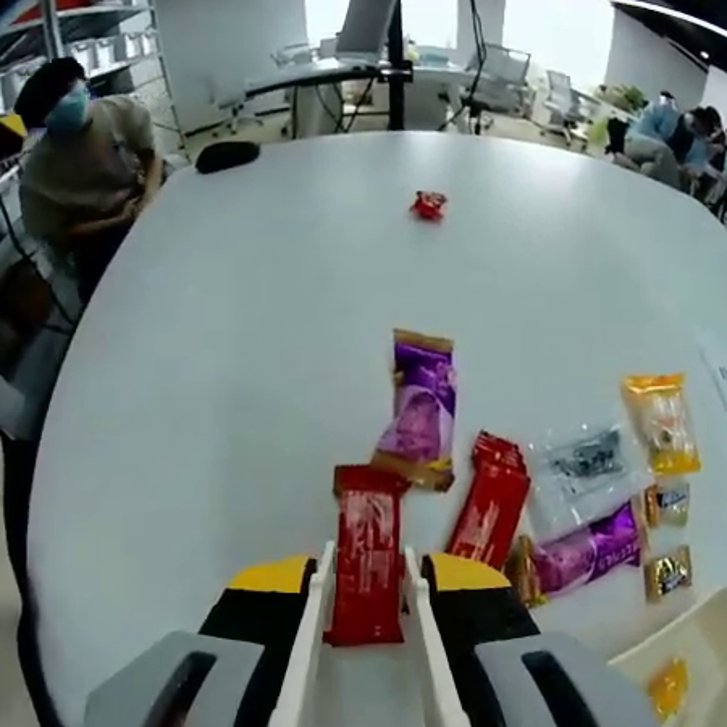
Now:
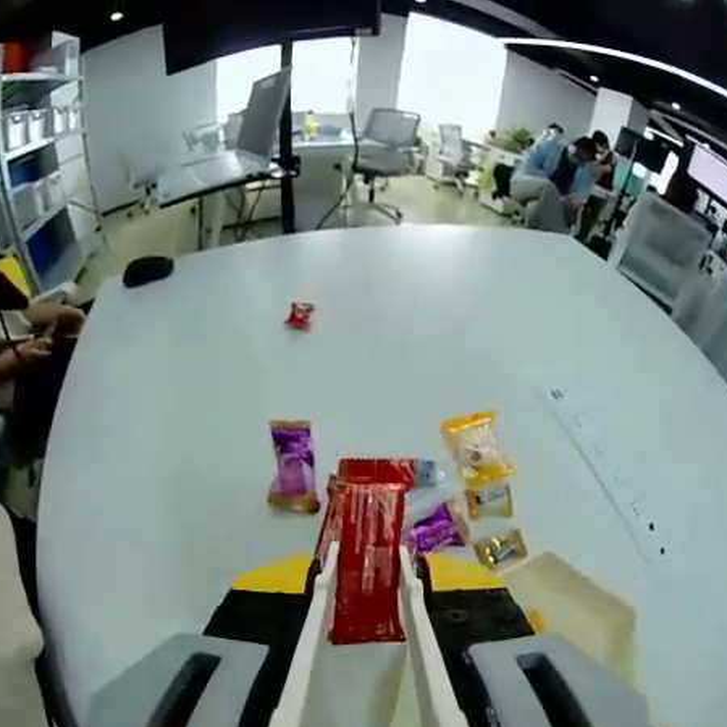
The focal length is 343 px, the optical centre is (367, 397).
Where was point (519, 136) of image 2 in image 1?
[631, 95]
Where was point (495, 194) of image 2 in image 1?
[608, 148]
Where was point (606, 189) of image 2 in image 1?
[717, 170]
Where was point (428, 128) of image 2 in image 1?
[536, 73]
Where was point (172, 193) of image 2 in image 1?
[260, 83]
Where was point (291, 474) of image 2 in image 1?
[419, 422]
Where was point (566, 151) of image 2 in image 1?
[683, 118]
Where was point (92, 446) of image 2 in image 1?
[119, 353]
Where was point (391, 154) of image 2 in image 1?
[500, 90]
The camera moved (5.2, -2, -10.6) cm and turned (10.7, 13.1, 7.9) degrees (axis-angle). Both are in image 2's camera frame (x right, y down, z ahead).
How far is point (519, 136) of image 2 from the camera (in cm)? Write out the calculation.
Same point in image 1: (631, 95)
Lens distortion: too large to triangulate
Depth by eye ≈ 273.1 cm
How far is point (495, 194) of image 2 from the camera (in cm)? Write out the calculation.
Same point in image 1: (608, 148)
Lens distortion: too large to triangulate
Depth by eye ≈ 211.4 cm
